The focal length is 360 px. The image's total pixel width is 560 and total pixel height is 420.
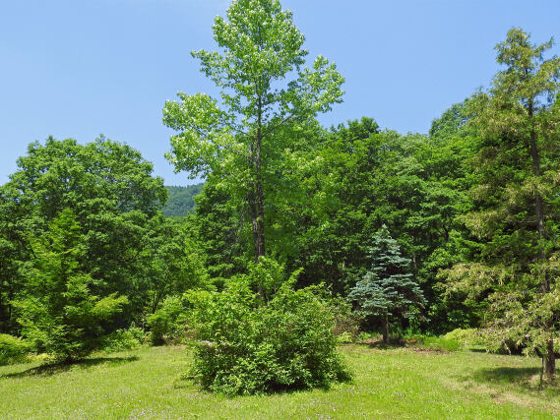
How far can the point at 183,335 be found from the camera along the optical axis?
42.7 ft

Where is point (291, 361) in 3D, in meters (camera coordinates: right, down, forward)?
(0.35, 4.53, 10.84)

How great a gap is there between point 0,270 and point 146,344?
15999mm

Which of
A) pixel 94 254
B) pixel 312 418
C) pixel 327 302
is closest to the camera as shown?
pixel 312 418

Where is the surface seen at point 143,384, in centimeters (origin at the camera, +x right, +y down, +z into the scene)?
(-470, 598, 1238)

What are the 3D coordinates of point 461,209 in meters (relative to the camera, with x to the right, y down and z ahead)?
(11.13, -0.06, 22.45)

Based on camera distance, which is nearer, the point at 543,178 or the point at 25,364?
the point at 543,178

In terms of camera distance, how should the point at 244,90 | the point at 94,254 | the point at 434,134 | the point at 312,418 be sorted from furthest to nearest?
the point at 434,134 > the point at 94,254 > the point at 244,90 > the point at 312,418

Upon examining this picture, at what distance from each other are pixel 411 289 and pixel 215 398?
53.2 ft

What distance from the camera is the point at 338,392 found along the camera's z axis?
10.3 m

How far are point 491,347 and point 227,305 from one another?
8.02 m

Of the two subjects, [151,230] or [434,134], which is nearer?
[151,230]

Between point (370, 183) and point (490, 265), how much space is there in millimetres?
20241

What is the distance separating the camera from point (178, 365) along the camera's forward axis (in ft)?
52.4

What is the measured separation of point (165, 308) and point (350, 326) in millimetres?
12302

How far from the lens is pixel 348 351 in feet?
65.5

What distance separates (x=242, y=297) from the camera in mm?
11858

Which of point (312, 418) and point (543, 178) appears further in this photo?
point (543, 178)

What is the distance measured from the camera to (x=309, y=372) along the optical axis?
10765mm

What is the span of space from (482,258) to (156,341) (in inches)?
877

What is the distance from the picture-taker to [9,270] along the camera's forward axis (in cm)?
3048

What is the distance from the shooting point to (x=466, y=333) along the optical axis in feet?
38.4

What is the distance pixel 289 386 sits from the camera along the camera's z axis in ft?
36.5
